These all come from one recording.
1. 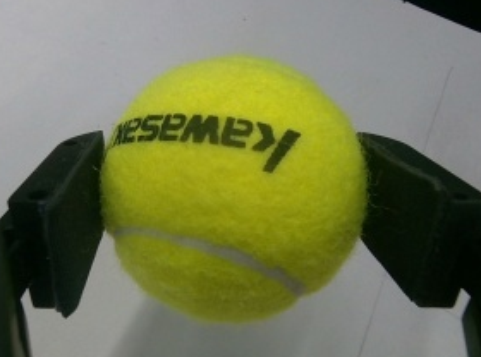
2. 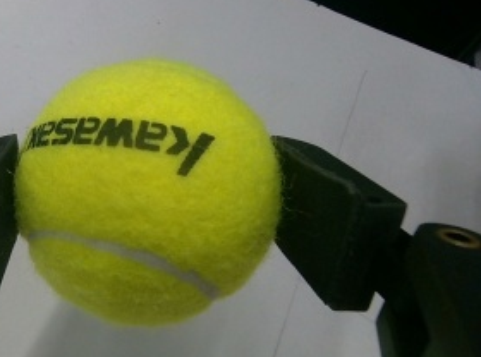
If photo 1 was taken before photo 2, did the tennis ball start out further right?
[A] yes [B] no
[A] yes

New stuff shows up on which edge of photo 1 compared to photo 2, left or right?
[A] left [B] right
[A] left

